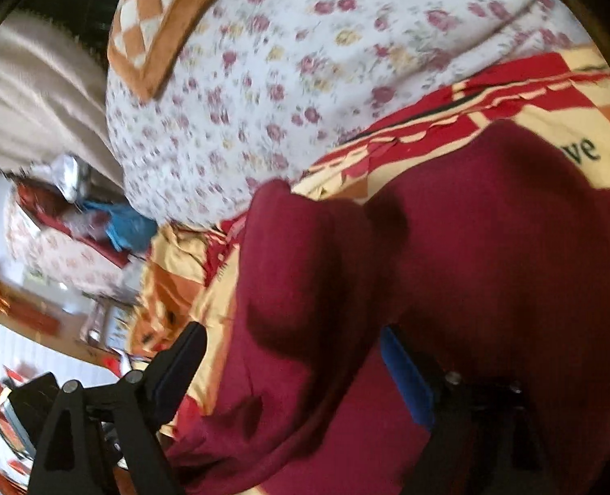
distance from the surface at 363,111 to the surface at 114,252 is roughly 111 cm
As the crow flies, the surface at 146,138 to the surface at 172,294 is 40 cm.
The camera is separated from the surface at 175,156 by 51 cm.
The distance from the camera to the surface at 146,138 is 48 cm.
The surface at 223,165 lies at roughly 42 cm from the camera.
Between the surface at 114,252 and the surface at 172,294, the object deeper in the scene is the surface at 114,252.
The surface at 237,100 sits 32 cm from the camera.
